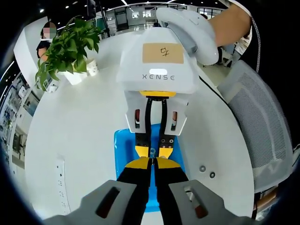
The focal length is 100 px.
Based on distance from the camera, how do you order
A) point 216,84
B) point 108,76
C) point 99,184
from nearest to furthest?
point 99,184, point 108,76, point 216,84

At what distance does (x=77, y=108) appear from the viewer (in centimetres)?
30.3

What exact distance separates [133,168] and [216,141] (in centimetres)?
22.9

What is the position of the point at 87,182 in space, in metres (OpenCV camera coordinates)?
(-0.164, 0.178, 0.164)

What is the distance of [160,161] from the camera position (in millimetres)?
100

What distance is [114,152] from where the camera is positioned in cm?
21.4

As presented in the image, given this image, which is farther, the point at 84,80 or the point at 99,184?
the point at 84,80

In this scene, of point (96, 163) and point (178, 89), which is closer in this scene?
point (178, 89)

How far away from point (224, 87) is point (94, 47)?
60.8cm

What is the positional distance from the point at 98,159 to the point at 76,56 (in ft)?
1.289

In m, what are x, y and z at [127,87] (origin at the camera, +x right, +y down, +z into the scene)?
(-0.017, -0.017, 0.064)

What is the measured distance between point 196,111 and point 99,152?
11.30 inches

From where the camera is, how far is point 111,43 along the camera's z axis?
77.9 cm

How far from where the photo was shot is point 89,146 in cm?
22.2

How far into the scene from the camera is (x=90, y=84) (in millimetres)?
376

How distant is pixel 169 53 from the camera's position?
0.173 feet

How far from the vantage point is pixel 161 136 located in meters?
0.137
